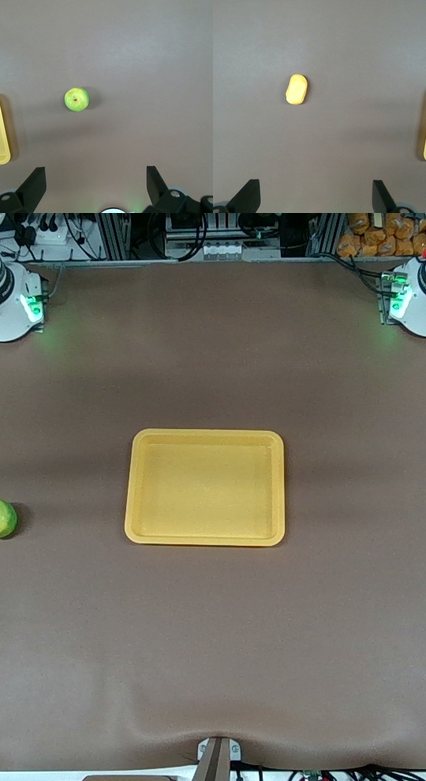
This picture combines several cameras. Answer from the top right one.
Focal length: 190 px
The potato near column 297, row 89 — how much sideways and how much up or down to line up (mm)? Move 80mm to the left and 116mm up.
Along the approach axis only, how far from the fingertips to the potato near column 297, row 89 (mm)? That'd be 409mm.
